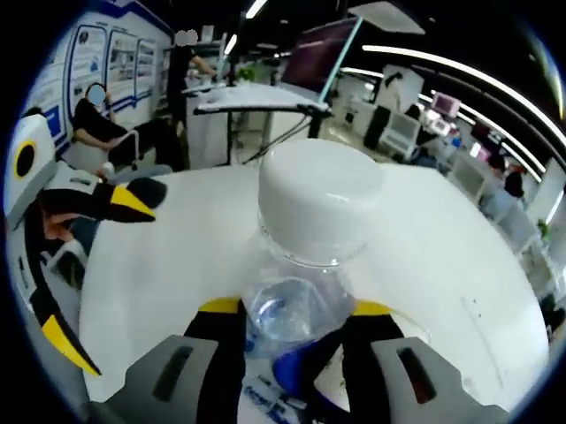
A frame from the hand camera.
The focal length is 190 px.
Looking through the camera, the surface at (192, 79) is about 1450 mm away.
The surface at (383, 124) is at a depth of 2489 mm.
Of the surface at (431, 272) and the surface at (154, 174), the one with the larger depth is the surface at (154, 174).
